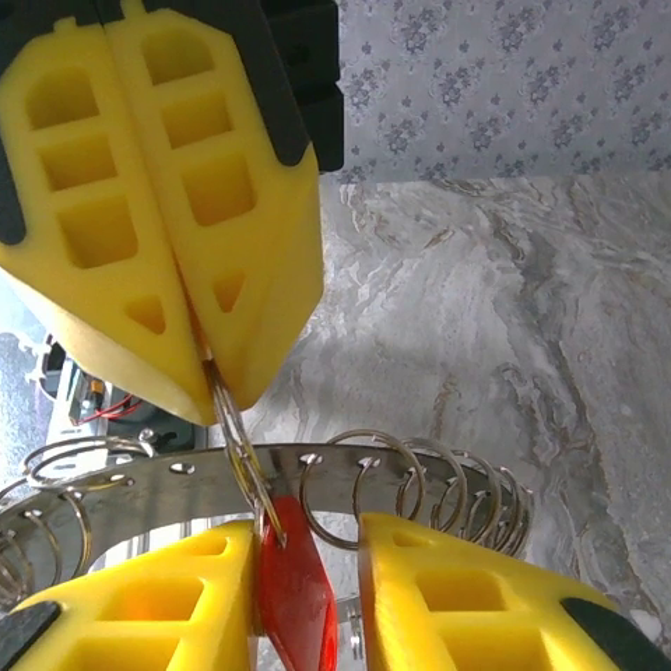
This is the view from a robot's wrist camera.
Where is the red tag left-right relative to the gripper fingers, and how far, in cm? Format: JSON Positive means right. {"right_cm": -0.3}
